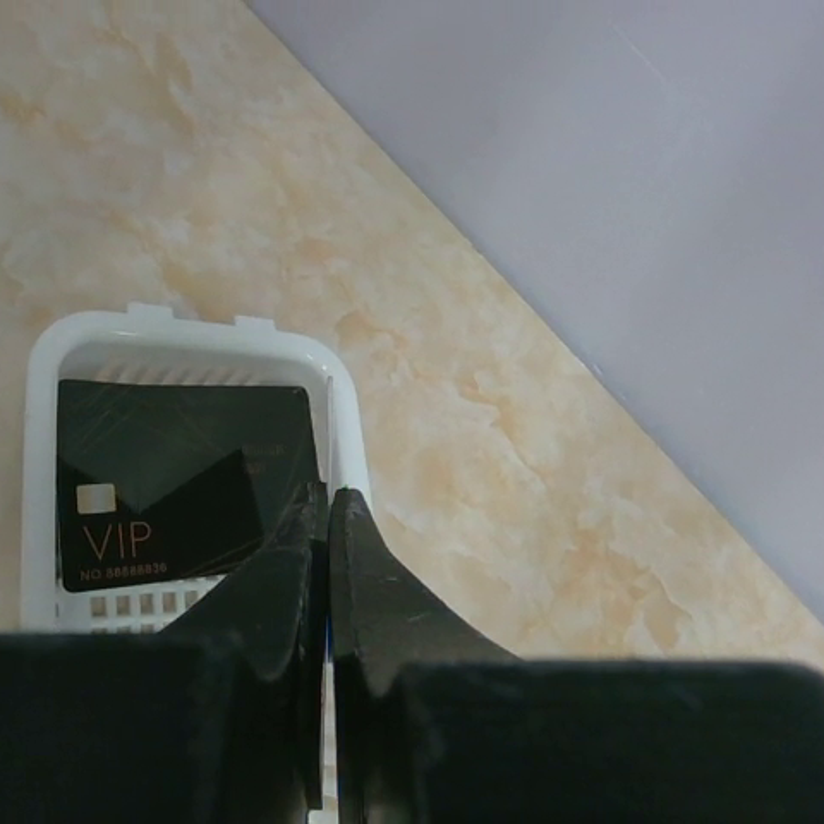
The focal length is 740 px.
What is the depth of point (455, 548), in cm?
30.7
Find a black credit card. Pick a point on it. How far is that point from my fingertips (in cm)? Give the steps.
Where the fingertips would meet: at (326, 508), depth: about 14.9 cm
Black credit card: at (184, 459), depth: about 23.5 cm
Forward = object depth - fingertip depth = 23.5 - 14.9 = 8.6 cm
Right of the fingertips: about -4.5 cm
Down from the fingertips: about -0.4 cm
Total distance = sqrt(forward^2 + right^2 + down^2) = sqrt(8.6^2 + (-4.5)^2 + (-0.4)^2) = 9.7 cm
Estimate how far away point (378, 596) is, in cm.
8.8
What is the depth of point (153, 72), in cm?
30.8
